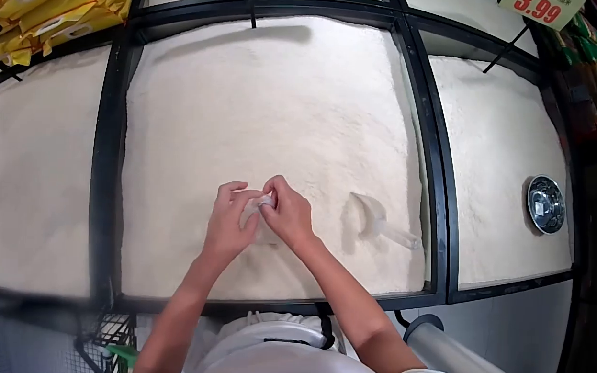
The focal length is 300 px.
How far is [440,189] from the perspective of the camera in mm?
655

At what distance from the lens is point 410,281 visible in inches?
26.82

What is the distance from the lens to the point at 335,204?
2.317 feet

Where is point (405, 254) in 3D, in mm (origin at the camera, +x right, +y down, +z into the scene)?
(273, 158, 692)

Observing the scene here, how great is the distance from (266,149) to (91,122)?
1.508 ft

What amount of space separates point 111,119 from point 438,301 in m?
0.896

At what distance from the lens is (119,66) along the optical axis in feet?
2.111

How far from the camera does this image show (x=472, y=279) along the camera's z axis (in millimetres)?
721

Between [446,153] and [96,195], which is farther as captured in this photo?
[446,153]

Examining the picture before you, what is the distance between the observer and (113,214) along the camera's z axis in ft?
1.878

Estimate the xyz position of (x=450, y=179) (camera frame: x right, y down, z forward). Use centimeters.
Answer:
(37.6, -3.0, 66.2)

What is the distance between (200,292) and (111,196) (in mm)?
360

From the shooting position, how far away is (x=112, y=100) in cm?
62.8

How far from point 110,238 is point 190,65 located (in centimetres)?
47.3

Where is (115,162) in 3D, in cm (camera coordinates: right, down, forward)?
(-42.6, -7.2, 60.3)

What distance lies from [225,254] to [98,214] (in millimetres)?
366

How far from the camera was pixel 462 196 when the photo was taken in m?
0.762

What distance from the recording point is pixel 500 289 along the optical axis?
61.9 centimetres

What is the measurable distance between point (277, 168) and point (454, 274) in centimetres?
49.1
